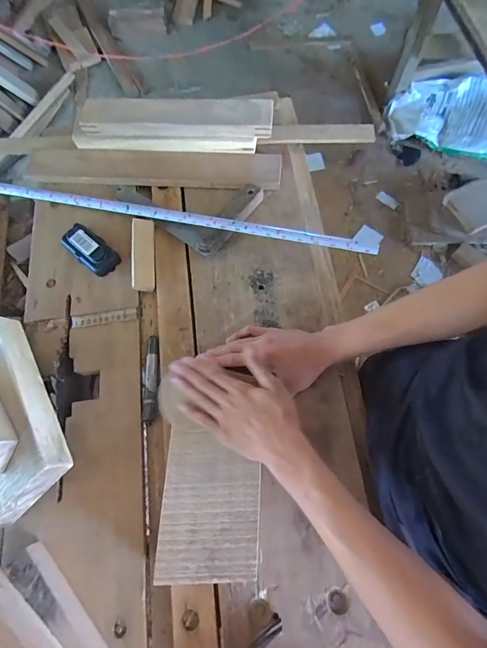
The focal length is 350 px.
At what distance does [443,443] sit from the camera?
1.107 feet

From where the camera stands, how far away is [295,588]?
42.8cm

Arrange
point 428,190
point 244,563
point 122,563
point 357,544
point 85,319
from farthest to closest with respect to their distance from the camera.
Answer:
point 428,190
point 85,319
point 122,563
point 244,563
point 357,544

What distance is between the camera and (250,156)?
633 millimetres

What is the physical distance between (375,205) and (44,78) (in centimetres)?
198.4

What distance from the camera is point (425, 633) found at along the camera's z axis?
0.269m

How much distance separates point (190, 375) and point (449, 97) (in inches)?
76.99

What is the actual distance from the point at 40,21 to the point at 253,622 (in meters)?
2.942

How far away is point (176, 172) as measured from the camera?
0.630 m

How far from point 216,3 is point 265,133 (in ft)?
7.019

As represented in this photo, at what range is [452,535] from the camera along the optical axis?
0.323m

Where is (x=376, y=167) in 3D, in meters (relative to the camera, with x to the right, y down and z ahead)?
(0.641, -0.756, 1.690)

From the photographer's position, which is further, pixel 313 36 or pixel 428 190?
pixel 313 36

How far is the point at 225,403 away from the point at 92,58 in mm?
2256

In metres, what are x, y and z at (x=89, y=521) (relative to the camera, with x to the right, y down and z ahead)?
(-0.205, 0.263, 0.466)

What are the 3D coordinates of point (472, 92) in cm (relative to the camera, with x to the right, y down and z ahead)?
(105.2, -106.5, 161.0)

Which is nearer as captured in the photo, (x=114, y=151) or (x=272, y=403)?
(x=272, y=403)

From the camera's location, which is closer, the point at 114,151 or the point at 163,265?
the point at 163,265

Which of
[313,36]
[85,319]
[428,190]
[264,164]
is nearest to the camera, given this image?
[85,319]

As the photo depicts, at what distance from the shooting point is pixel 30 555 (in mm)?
433

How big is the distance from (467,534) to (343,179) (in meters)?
1.621

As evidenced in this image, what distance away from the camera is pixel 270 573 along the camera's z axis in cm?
43.3

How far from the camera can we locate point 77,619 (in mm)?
414
